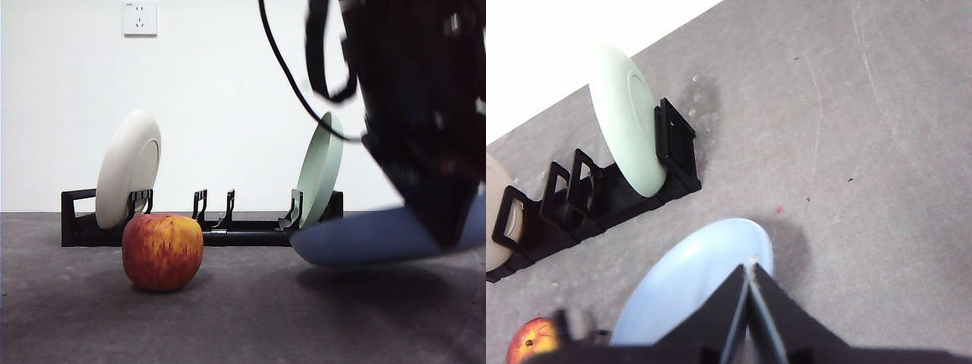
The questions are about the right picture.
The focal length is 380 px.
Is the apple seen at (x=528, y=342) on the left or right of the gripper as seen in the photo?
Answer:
left
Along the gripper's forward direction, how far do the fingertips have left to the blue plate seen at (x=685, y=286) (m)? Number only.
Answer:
0.228
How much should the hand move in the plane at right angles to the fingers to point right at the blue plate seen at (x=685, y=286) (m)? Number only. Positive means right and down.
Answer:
-0.068, 0.160
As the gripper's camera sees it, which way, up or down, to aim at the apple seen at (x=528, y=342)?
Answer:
down
